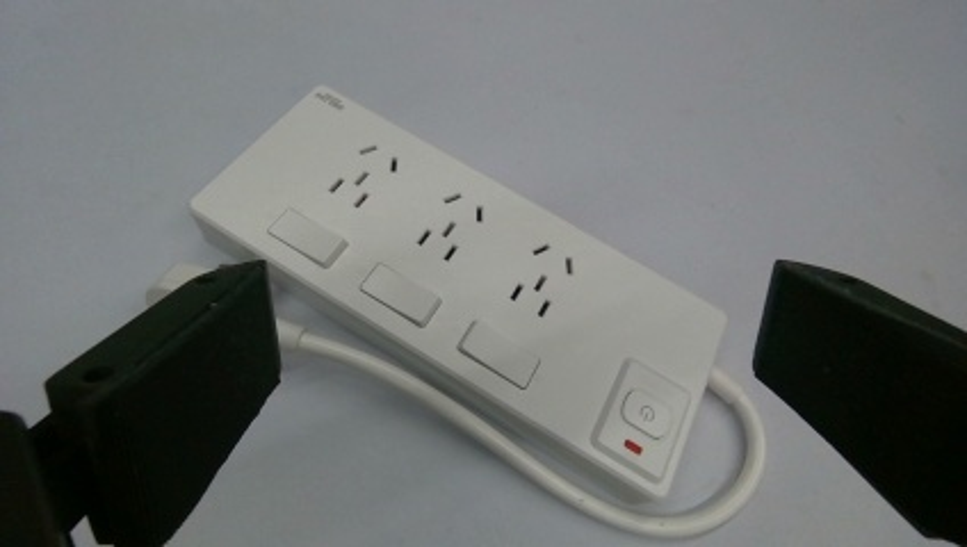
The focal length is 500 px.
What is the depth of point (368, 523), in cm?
17.8
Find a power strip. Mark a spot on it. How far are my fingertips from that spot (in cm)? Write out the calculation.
Where the fingertips would meet: at (527, 282), depth ≈ 11.2 cm
Power strip: at (548, 331), depth ≈ 19.5 cm
Ahead = object depth - fingertip depth = 19.5 - 11.2 = 8.3 cm
Right of the fingertips ≈ 1.6 cm
Down from the fingertips ≈ 2.1 cm
Straight-line distance = sqrt(ahead^2 + right^2 + down^2) = sqrt(8.3^2 + 1.6^2 + 2.1^2) = 8.7 cm
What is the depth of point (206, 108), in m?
0.24
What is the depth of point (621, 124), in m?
0.28
